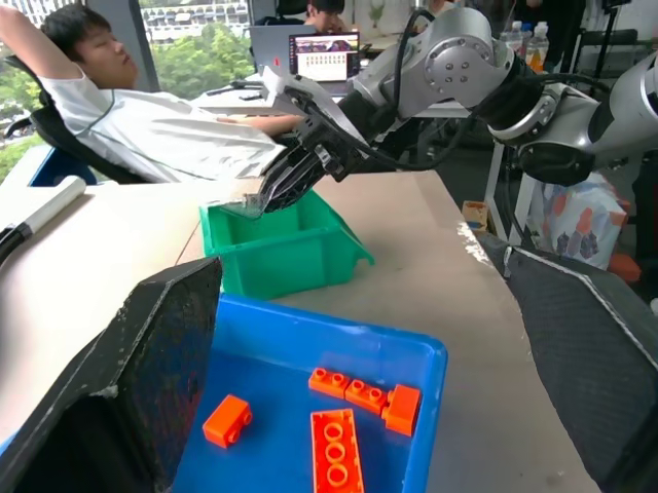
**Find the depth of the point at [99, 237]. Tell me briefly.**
The depth of the point at [99, 237] is 54.8 centimeters.

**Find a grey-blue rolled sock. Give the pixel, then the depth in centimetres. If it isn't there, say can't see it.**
can't see it

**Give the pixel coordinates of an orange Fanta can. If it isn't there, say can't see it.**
can't see it

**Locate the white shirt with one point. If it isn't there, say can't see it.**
[155, 129]

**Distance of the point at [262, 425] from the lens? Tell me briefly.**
In this image, the depth of the point at [262, 425] is roughly 28.8 centimeters.

